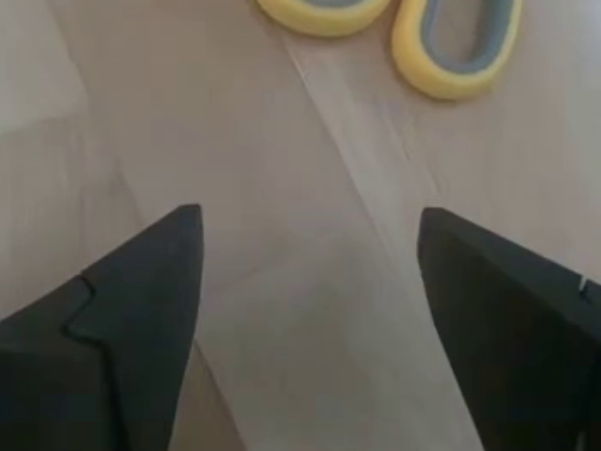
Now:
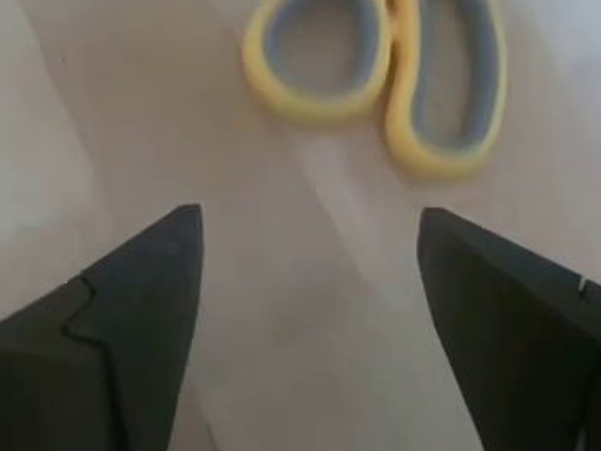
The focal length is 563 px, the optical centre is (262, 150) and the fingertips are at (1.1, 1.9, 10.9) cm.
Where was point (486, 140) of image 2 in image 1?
[497, 60]
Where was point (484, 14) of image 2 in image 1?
out of view
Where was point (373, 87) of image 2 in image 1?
out of view
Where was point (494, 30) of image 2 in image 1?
out of view
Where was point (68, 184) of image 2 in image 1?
[55, 90]
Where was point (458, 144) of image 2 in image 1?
[469, 62]
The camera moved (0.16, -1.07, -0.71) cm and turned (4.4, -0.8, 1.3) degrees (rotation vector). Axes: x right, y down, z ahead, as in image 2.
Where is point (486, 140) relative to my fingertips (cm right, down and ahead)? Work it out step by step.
In image 1: (497, 60)
Lens distortion: small
With the camera's turn undone = (497, 60) rotated by (-4.4, 0.8, -1.3) degrees = (502, 98)
Parallax in y = 98 - 140 = -42 px
Pixels from centre = 98 - 150 = -52 px
Depth = (focal length * move down - pixels from centre * move ahead) / parallax = (563 * (-1.07) - (-52) * (-0.71)) / (-42) = (-602.41 - 36.92) / (-42) = -639.33 / (-42) = 15.2 cm
Right of the camera = (x - centre x) * depth / focal length = (486 - 262) * 15.2 / 563 = 6.0 cm
Down from the camera = (y - centre y) * depth / focal length = (140 - 150) * 15.2 / 563 = -0.3 cm
From the fingertips = (right, down, depth) - fingertips = (6.0, -0.3, 15.2) - (1.1, 1.9, 10.9) = (4.9, -2.2, 4.3) cm
If I closed now, would that point be between the fingertips? no
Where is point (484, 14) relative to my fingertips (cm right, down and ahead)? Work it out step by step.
In image 1: out of view, so can't triangulate
Estimated depth ≈ 16.4 cm
Right of the camera = (x - centre x) * depth / focal length = (484 - 262) * 16.4 / 563 = 6.5 cm
Down from the camera = (y - centre y) * depth / focal length = (14 - 150) * 16.4 / 563 = -4.0 cm
From the fingertips = (right, down, depth) - fingertips = (6.5, -4.0, 16.4) - (1.1, 1.9, 10.9) = (5.4, -5.9, 5.5) cm
If I closed now, would that point be between the fingertips? no
